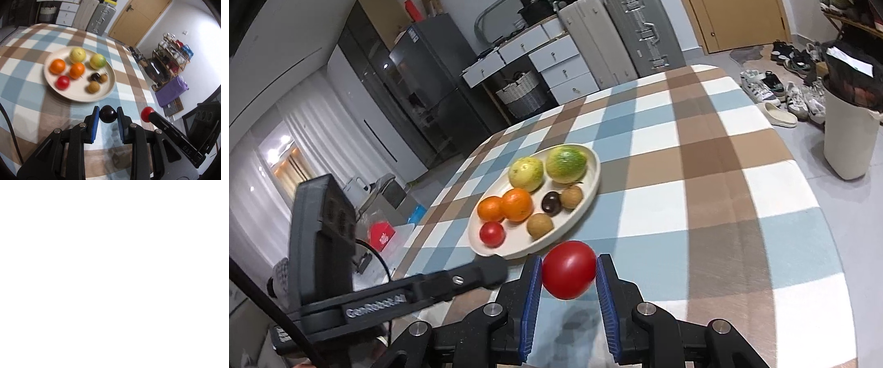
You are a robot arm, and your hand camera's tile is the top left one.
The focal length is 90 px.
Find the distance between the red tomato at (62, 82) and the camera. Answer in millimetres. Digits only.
154
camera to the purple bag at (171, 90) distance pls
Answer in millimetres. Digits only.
1046
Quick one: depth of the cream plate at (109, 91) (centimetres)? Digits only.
20.9
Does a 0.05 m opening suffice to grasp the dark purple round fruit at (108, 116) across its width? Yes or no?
yes
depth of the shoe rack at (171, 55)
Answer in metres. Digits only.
1.058
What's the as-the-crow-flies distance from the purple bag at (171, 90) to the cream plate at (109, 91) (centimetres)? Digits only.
128.3
